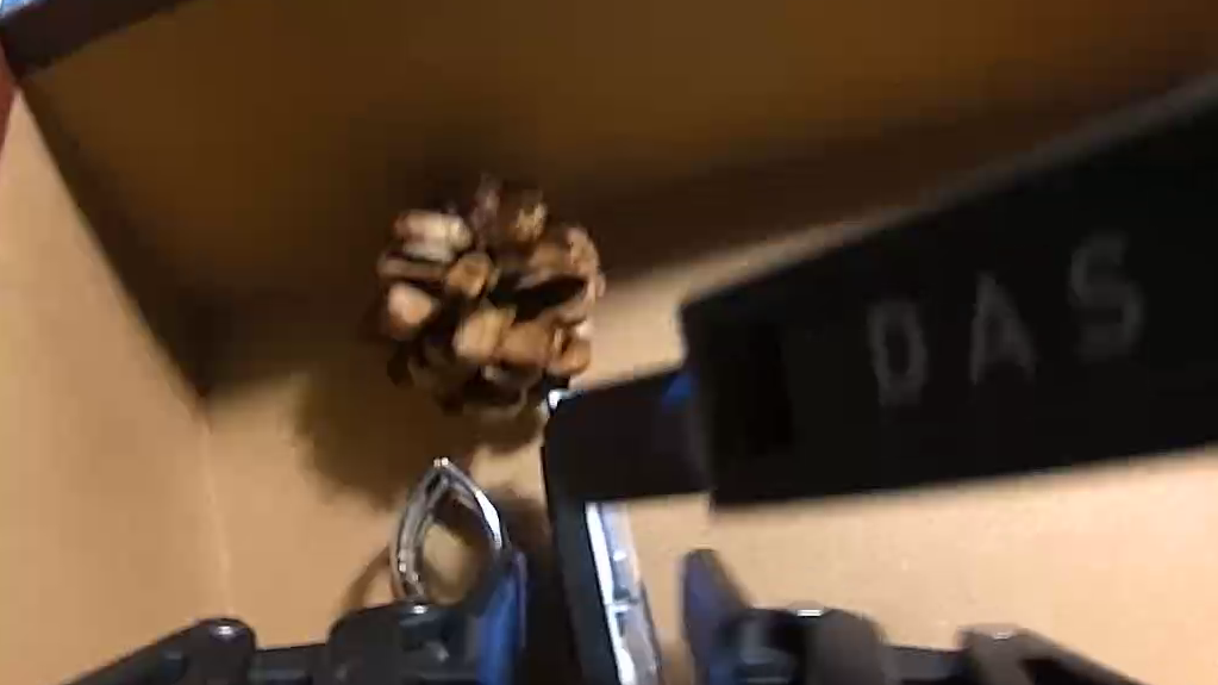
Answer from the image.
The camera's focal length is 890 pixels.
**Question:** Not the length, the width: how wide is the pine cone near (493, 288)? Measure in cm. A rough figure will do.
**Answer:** approx. 5 centimeters

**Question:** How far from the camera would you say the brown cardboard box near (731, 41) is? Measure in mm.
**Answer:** approx. 187 millimeters

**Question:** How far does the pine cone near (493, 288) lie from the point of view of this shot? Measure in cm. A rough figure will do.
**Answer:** approx. 18 centimeters

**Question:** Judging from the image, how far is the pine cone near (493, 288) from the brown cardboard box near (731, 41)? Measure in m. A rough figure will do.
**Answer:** approx. 0.08 meters

